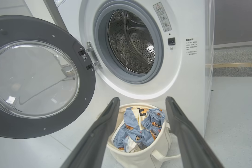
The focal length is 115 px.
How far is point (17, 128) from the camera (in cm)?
40.5
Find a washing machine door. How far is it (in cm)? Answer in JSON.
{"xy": [87, 81], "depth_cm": 57.6}
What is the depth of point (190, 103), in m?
0.450
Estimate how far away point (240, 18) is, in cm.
94.1
